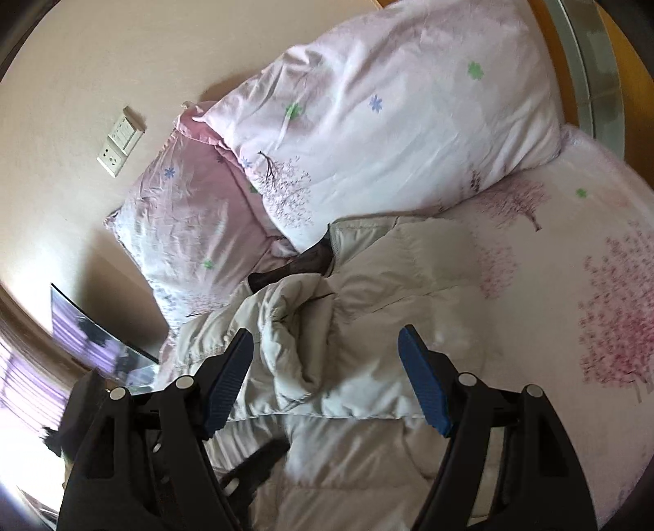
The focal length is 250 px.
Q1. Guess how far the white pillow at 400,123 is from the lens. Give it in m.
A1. 0.255

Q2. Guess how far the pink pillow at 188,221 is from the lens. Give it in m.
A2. 0.436

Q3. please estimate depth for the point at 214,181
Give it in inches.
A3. 16.6

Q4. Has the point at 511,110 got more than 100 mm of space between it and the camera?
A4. yes

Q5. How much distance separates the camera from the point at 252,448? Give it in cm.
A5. 23.9

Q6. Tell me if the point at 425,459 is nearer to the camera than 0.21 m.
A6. yes

